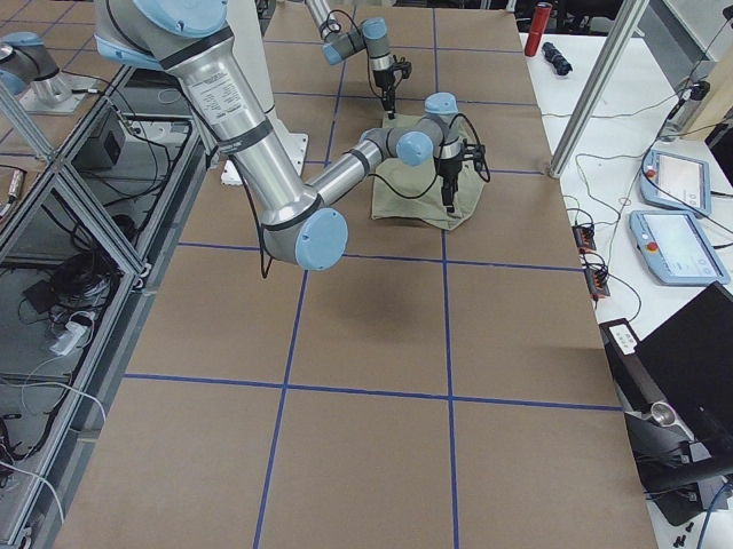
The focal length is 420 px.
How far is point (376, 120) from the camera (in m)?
1.628
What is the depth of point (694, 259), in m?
1.368
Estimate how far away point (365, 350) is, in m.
1.079
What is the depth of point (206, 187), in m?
1.409
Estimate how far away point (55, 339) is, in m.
1.856
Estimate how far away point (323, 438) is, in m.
0.955
